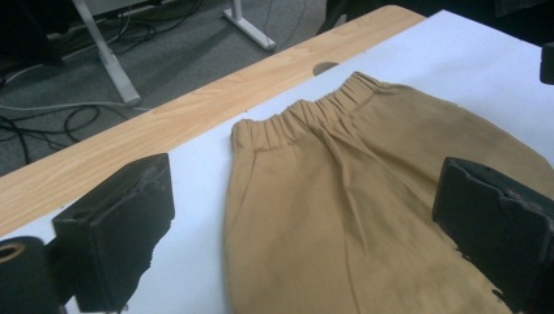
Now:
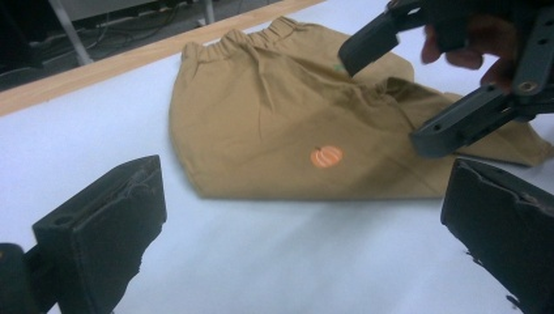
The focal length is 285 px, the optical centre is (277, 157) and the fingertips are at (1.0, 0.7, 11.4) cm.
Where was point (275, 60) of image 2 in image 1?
[366, 167]
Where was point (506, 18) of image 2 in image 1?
out of view
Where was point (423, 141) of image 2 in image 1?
out of view
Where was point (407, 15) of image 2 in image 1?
out of view
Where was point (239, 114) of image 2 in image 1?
[321, 255]
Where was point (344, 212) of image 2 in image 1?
out of view
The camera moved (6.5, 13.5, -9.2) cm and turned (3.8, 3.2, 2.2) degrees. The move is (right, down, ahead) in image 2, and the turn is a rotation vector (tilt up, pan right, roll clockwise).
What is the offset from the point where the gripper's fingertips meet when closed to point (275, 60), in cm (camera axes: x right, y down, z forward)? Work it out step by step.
Match in image 1: (366, 167)
Lens distortion: small
Without the rotation = (366, 167) rotated by (-3.8, -3.2, -2.2) degrees = (350, 183)
Parallax in y = 183 - 60 = 123 px
Pixels from centre = 183 - 157 = 26 px
Depth = (focal length × move down - pixels from centre × move ahead) / parallax = (285 × 13.5 - 26 × (-9.2)) / 123 = (3847.5 - (-239.2)) / 123 = 4086.7 / 123 = 33.2 cm
Right of the camera = (x - centre x) × depth / focal length = (275 - 277) × 33.2 / 285 = -0.2 cm
Down from the camera = (y - centre y) × depth / focal length = (60 - 157) × 33.2 / 285 = -11.3 cm
From the fingertips = (right, down, depth) - fingertips = (-0.2, -11.3, 33.2) - (1.0, 0.7, 11.4) = (-1.2, -12.0, 21.8) cm
Between the fingers? no
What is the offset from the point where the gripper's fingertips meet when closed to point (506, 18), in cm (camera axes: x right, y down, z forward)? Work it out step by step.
Match in image 1: out of view, so can't triangulate
Estimated depth ≈ 15.9 cm
Right of the camera = (x - centre x) × depth / focal length = (506 - 277) × 15.9 / 285 = 12.8 cm
Down from the camera = (y - centre y) × depth / focal length = (18 - 157) × 15.9 / 285 = -7.8 cm
From the fingertips = (right, down, depth) - fingertips = (12.8, -7.8, 15.9) - (1.0, 0.7, 11.4) = (11.8, -8.5, 4.5) cm
Between the fingers? no
